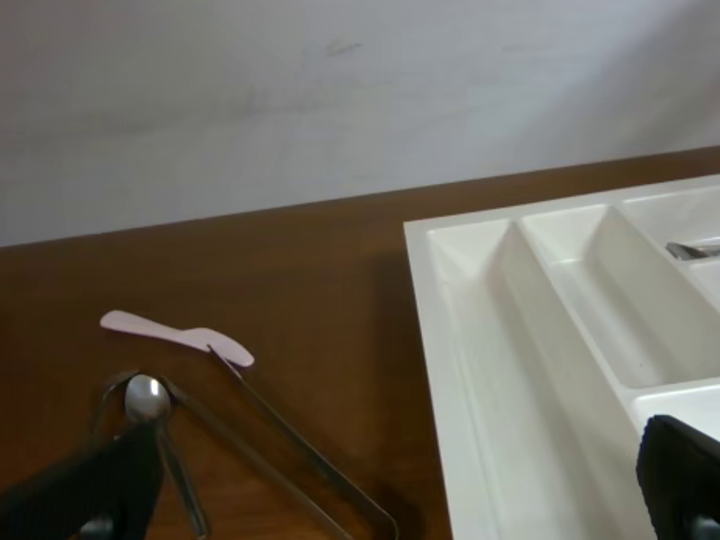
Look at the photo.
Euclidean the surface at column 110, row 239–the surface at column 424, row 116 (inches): 16.1
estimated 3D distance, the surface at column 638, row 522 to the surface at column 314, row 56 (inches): 20.1
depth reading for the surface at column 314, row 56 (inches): 21.8
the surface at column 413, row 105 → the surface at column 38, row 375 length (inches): 17.5
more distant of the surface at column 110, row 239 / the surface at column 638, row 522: surface at column 110, row 239
